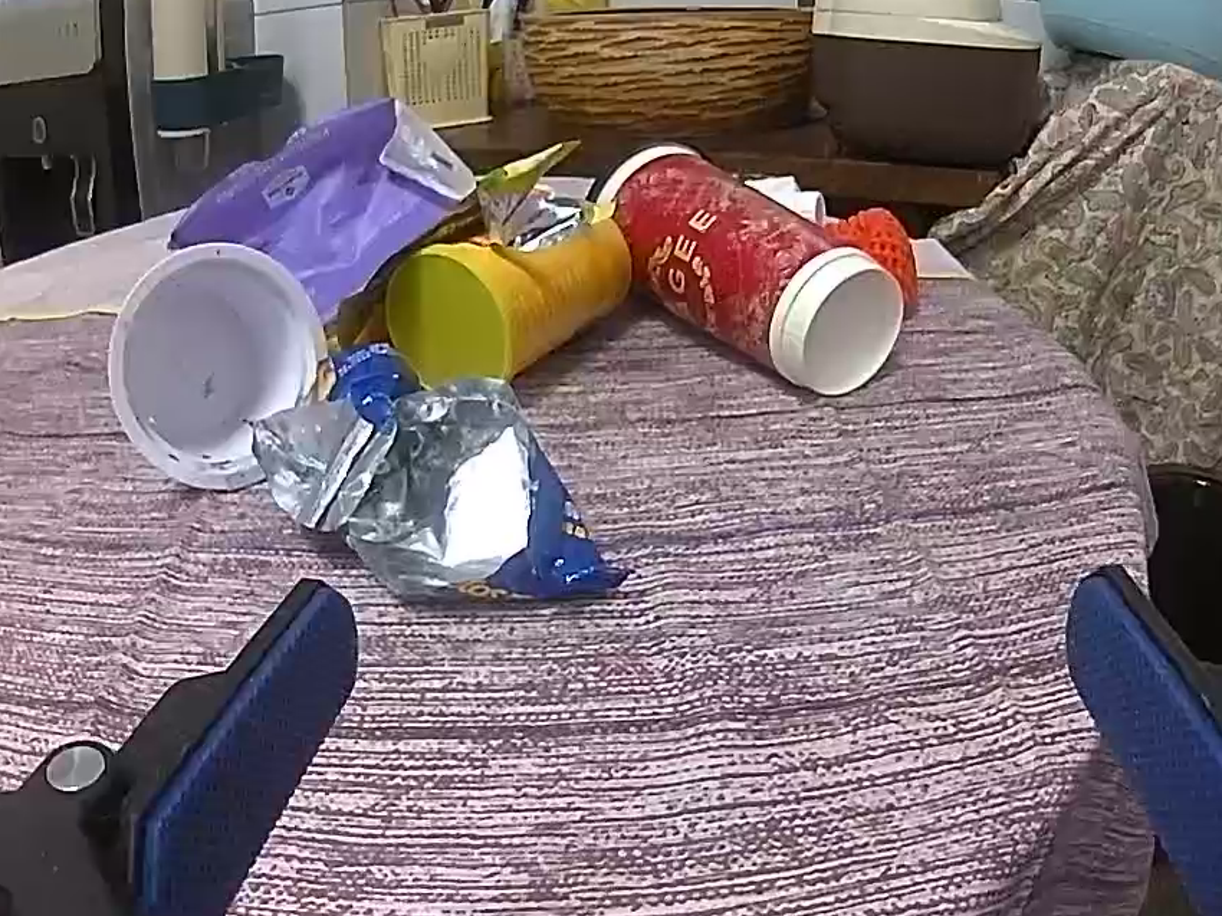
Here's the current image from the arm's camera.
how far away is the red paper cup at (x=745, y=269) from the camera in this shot Roughly 0.388m from the viewpoint.
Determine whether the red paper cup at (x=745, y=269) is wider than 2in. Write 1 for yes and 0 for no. 1
